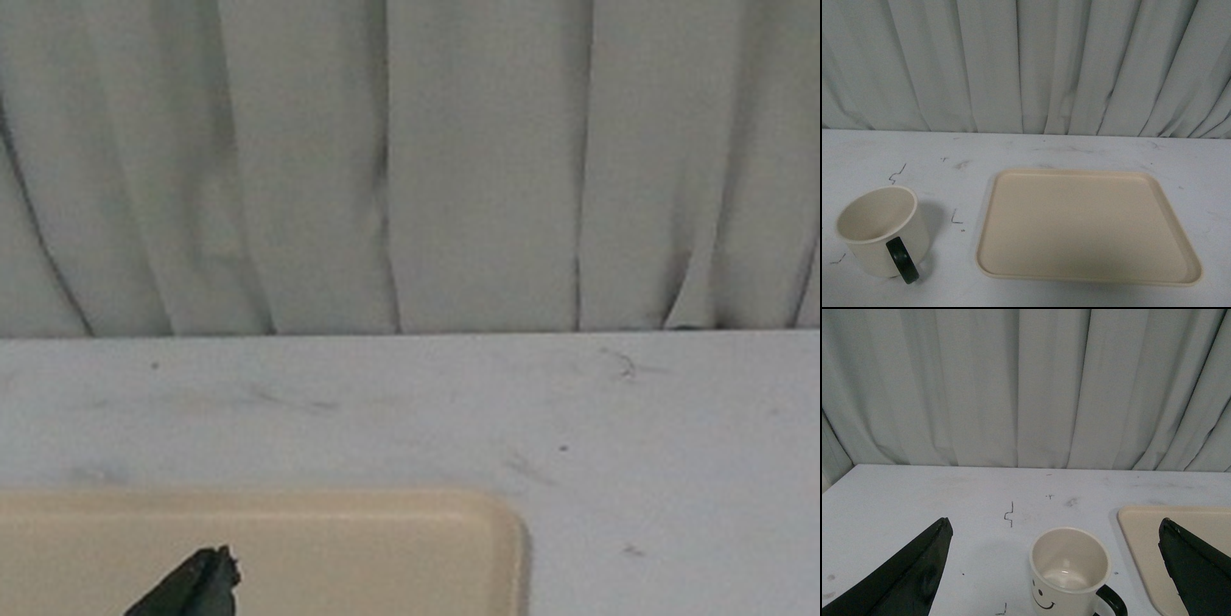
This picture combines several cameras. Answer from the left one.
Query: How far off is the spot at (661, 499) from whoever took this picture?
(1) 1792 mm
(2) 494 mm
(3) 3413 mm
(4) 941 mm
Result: (2)
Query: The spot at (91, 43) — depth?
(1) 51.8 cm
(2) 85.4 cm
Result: (1)
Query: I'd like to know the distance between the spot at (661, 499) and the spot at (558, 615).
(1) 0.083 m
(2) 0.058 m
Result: (1)
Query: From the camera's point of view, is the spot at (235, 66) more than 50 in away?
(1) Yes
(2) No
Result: (2)
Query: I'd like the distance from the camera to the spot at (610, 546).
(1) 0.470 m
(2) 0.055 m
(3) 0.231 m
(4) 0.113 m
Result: (1)
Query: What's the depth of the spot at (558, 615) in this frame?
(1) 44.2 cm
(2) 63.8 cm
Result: (1)
